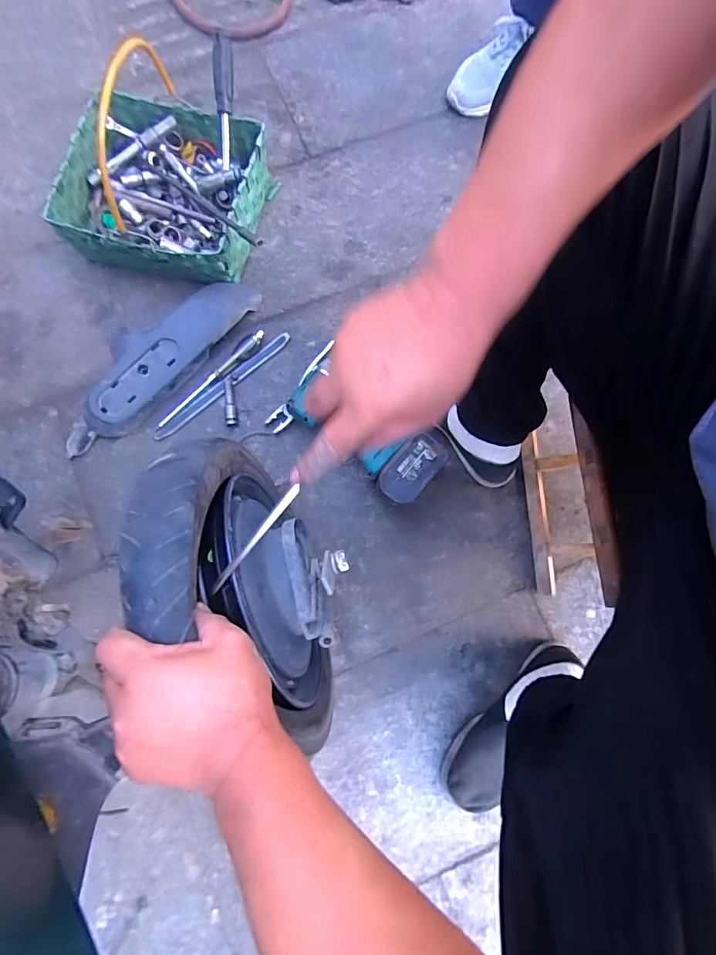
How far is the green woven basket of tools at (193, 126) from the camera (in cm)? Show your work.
Edge pixels: (60, 164), (263, 213)
Real size ≈ 37.2 cm
Apparent size = √((263 - 60)² + (213 - 164)²) = 209 px
Focal length ≈ 430 px
Depth = focal length × real size / apparent size = 430 × 37.2 / 209 = 76.5 cm
